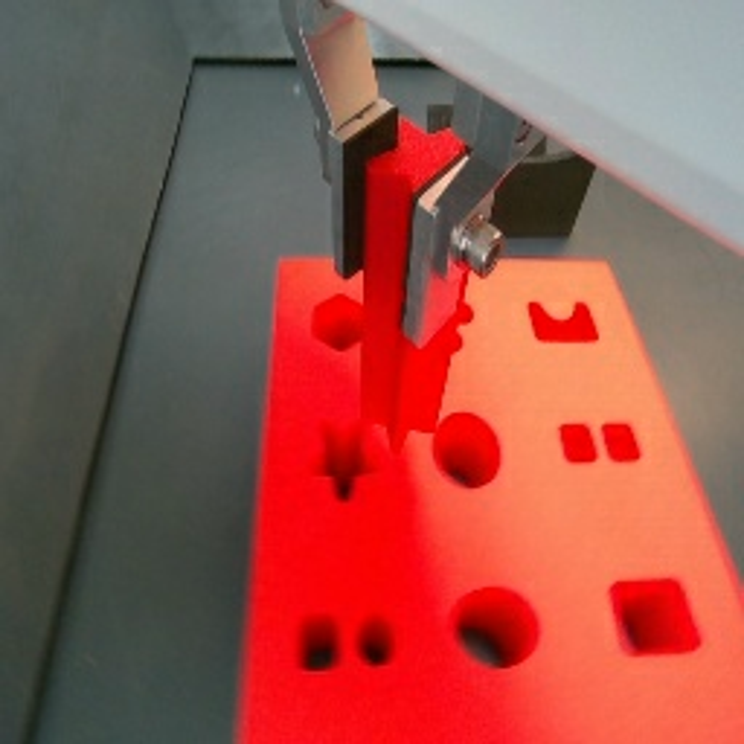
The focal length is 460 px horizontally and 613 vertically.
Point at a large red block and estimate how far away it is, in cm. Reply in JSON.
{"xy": [550, 565], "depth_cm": 21.7}
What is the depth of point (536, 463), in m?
0.24
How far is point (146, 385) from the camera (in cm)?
31.7
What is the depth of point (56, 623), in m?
0.24
